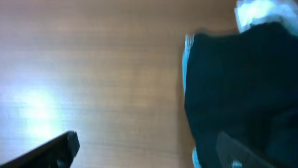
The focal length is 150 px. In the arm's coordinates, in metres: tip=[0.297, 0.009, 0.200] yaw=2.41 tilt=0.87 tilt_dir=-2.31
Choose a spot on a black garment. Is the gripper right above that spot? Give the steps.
Black garment: pixel (242, 79)
Spot straight below the gripper: (146, 149)
Error right in the picture ≈ 0.207 m
Error up in the picture ≈ 0.140 m
Picture right, in the arm's axes = (cos(yaw), sin(yaw)) = (cos(2.41), sin(2.41)) = (-0.744, 0.668)
Picture up, in the arm's axes = (-sin(yaw), cos(yaw)) = (-0.668, -0.744)
Move = error right * picture right + error up * picture up = 0.207 * (-0.744, 0.668) + 0.140 * (-0.668, -0.744) = (-0.248, 0.034) m
New position = tip + move = (0.297, 0.009) + (-0.248, 0.034) = (0.049, 0.043) m
Distance to move = sqrt((-0.248)^2 + 0.034^2) = 0.250 m
Lined up (within 0.02 m)? 0.250 >= 0.02, so no
